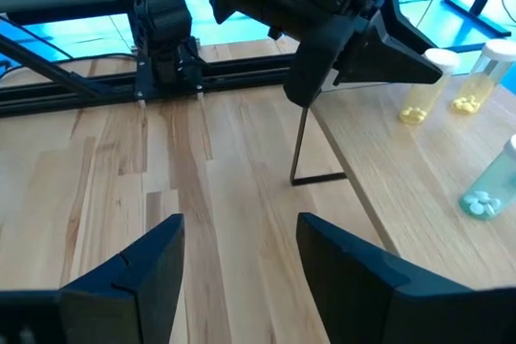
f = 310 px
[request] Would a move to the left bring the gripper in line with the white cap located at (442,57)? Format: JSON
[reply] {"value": false}
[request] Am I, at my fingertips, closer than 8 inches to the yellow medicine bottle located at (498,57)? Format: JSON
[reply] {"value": false}
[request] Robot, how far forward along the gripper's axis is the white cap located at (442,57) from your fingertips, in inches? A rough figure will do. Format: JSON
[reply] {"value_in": 7}
